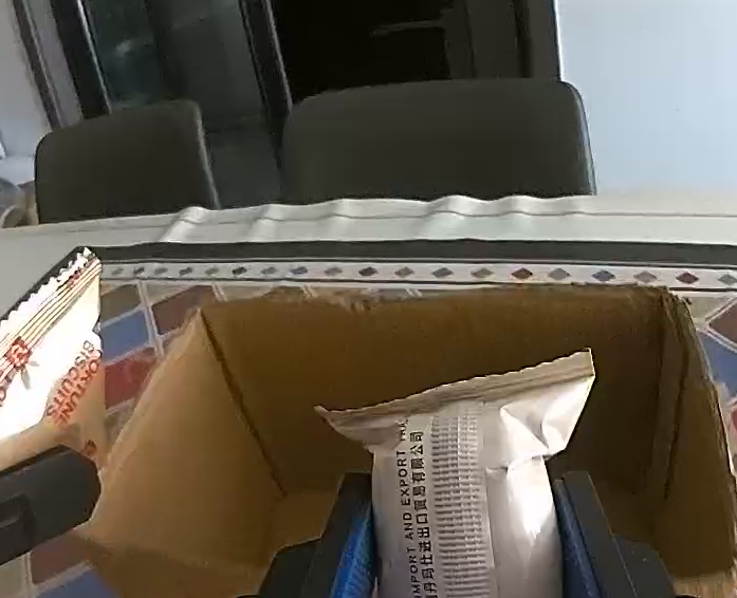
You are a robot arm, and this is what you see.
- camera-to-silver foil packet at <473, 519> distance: 99 mm.
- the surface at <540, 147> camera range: 679 mm.
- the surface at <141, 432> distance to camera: 266 mm.
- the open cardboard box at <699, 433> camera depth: 214 mm.
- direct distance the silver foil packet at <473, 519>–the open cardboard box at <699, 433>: 156 mm.
